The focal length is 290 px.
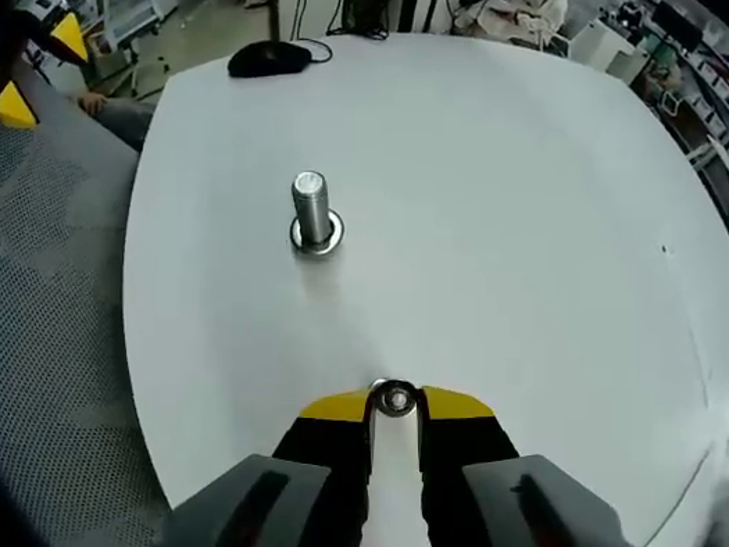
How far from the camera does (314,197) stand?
0.148m

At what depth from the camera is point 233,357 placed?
6.86 inches

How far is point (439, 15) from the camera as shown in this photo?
1.442 meters

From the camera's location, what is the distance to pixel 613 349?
0.188 meters

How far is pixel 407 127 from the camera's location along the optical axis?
0.867 feet

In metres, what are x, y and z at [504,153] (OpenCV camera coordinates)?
(0.145, -0.125, 0.263)

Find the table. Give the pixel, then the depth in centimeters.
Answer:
(518, 221), 23.0 centimeters

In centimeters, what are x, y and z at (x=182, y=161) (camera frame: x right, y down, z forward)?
(-18.2, -10.7, 23.4)

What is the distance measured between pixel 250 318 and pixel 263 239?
5.9 centimetres

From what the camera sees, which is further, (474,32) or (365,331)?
(474,32)

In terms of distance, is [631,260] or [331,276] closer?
[331,276]

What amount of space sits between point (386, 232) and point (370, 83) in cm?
20.6

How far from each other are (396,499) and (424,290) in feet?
0.475

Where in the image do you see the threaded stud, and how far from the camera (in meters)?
(311,208), 0.156 meters

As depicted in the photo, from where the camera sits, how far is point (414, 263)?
20.8cm

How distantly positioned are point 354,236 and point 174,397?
17.8 cm

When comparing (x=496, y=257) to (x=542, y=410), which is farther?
(x=496, y=257)

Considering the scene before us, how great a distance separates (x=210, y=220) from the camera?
0.211m

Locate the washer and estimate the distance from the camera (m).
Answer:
(396, 399), 0.123 m

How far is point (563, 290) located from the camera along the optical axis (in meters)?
0.207
